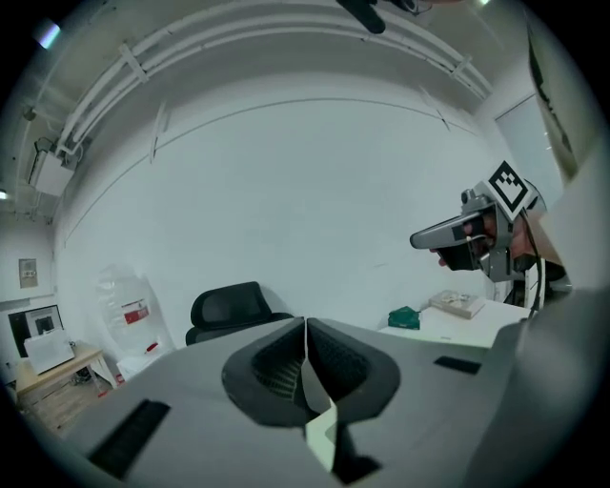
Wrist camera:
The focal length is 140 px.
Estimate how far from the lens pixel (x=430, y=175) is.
The camera is 75.4 cm from pixel (x=430, y=175).
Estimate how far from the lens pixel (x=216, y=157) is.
The camera is 67.4 cm from pixel (x=216, y=157).
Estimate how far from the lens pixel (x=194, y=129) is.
The camera is 67.6 cm from pixel (x=194, y=129).
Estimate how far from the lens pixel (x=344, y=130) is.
The camera is 73.0 cm from pixel (x=344, y=130).
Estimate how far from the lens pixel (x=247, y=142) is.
The camera is 68.9 cm from pixel (x=247, y=142).
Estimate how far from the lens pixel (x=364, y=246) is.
The camera is 68.8 cm from pixel (x=364, y=246).
